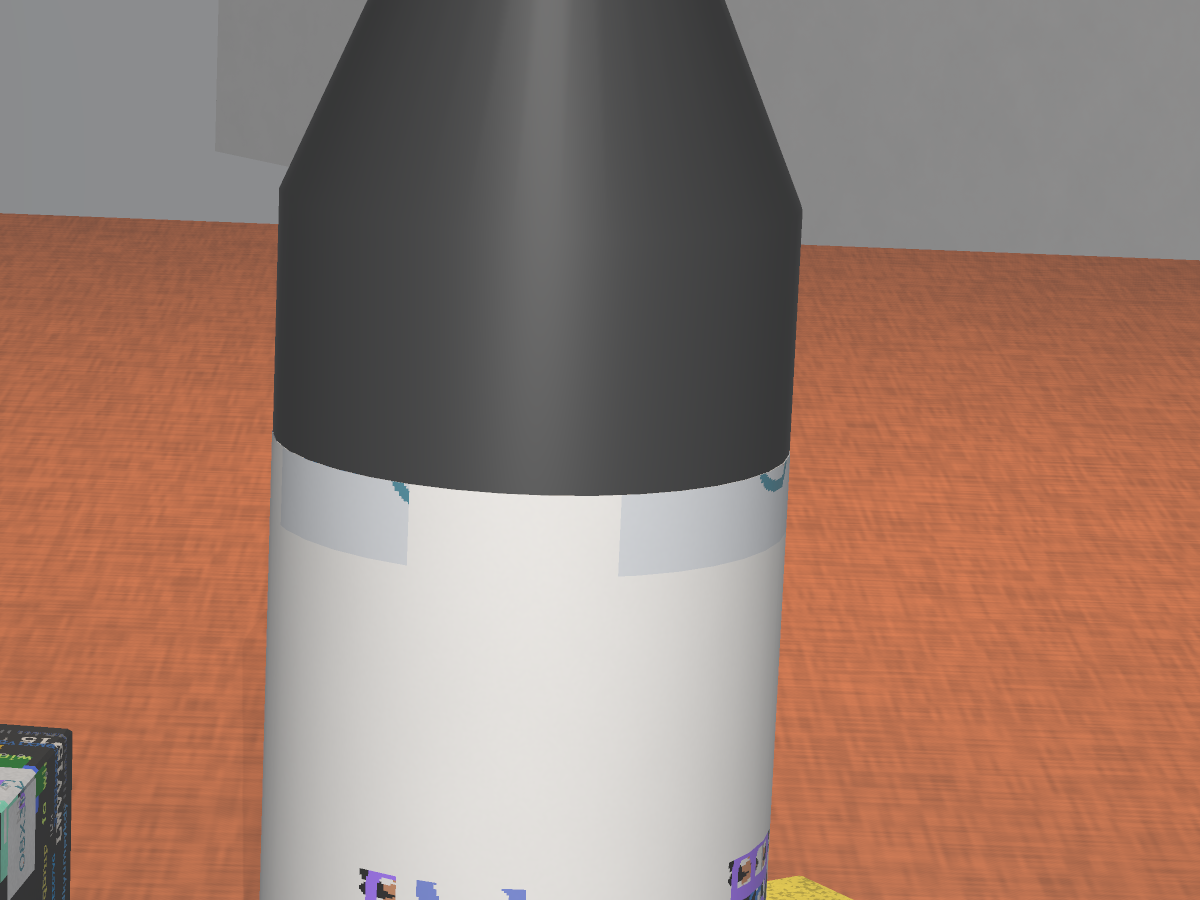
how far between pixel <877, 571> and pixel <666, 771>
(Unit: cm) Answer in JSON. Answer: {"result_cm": 59.1}
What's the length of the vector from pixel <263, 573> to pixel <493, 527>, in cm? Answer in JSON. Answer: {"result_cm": 57.3}
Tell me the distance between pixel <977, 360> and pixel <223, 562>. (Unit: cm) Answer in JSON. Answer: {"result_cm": 43.2}
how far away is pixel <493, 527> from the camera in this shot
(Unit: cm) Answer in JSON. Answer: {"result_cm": 56.1}
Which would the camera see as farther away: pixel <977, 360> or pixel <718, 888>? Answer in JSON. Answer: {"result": "pixel <977, 360>"}
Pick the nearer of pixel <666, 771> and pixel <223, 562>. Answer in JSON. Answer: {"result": "pixel <666, 771>"}
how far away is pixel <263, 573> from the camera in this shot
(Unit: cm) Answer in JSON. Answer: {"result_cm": 112.8}
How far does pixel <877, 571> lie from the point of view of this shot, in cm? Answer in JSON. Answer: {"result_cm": 116.2}
